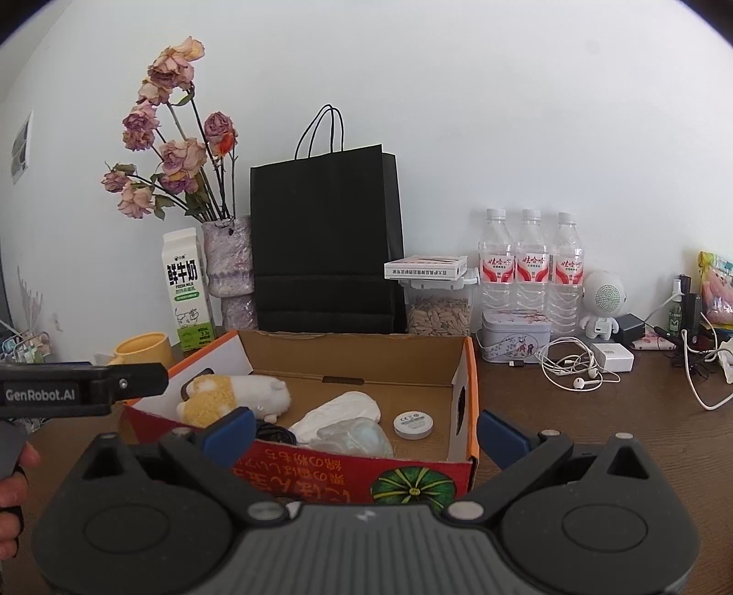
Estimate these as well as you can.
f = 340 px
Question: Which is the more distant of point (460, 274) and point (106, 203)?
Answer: Point (106, 203).

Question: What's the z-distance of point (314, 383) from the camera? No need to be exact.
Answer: Approx. 18 inches.

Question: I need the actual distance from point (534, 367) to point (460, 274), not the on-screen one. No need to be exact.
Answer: Approx. 7 inches.

